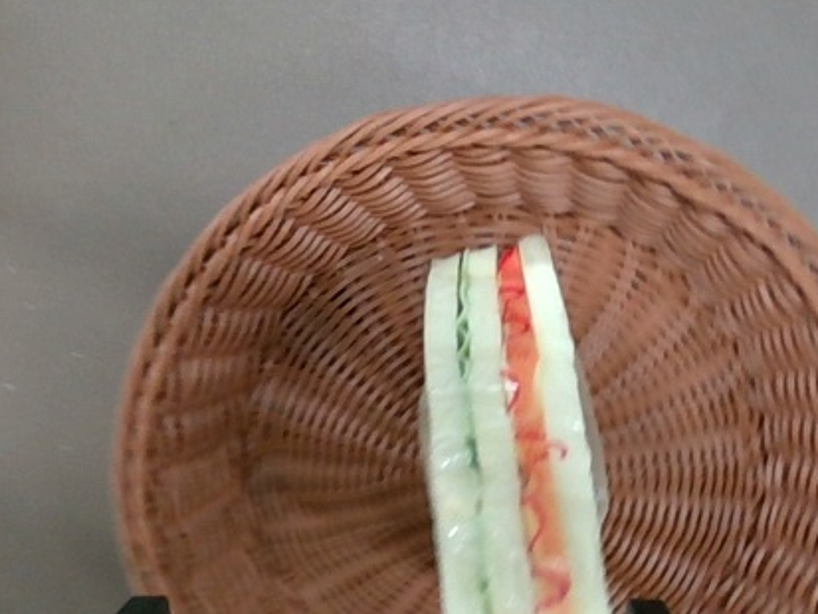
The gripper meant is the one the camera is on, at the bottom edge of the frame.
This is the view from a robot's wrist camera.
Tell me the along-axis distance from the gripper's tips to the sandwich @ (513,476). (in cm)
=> 7.2
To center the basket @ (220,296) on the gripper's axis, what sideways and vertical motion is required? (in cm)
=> 7.5 to the left, 5.7 up
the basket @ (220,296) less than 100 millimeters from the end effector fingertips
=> No
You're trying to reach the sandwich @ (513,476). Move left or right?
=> right
